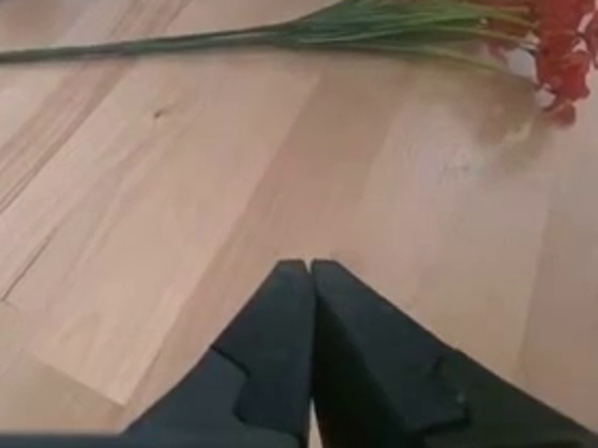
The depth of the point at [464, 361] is 75 mm.
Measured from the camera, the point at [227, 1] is 419 mm away.
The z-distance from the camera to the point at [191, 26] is 400 mm.
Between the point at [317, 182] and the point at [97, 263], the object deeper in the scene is the point at [317, 182].
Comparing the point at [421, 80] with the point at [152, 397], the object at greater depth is the point at [421, 80].
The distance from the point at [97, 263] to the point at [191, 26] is 170 mm.
